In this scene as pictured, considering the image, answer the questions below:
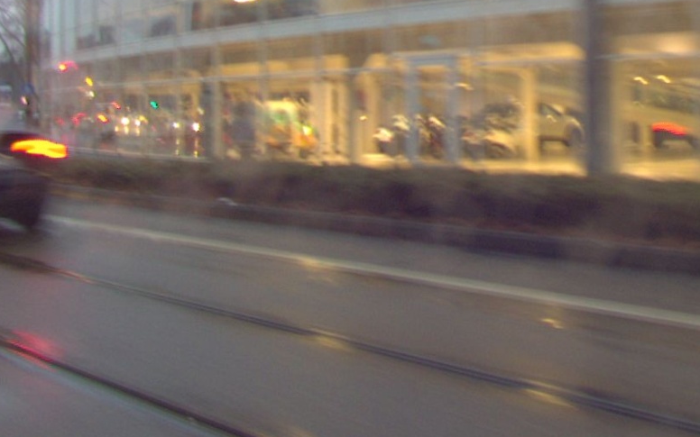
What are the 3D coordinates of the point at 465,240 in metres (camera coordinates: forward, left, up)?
(9.65, -1.25, -0.22)

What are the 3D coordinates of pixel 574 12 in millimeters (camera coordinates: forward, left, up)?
(14046, -3626, 3222)

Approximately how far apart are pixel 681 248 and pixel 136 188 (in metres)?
10.1

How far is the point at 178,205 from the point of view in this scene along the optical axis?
13.9m

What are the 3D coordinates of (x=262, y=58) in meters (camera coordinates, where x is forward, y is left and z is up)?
(20.29, 1.97, 3.53)

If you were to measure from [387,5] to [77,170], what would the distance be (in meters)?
8.82

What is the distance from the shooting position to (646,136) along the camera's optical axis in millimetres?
15929

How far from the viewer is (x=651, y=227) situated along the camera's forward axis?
338 inches

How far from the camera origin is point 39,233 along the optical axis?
390 inches

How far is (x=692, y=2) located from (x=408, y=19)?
5793mm

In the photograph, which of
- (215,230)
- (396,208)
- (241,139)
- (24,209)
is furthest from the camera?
(241,139)

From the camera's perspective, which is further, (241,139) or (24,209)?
(241,139)

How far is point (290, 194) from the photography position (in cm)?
1272

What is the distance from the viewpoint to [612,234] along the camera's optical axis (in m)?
8.99

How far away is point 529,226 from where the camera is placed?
31.4ft

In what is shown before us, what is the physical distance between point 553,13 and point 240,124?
10958 mm

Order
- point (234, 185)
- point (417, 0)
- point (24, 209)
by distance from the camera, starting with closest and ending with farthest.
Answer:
point (24, 209) → point (234, 185) → point (417, 0)

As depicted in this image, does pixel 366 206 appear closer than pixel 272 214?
Yes

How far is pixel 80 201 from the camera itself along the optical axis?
10103 mm

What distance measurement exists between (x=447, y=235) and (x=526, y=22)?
6.96 m

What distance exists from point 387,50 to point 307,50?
14.0 feet

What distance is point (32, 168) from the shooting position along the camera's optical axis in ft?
31.7

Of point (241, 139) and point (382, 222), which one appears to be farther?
point (241, 139)
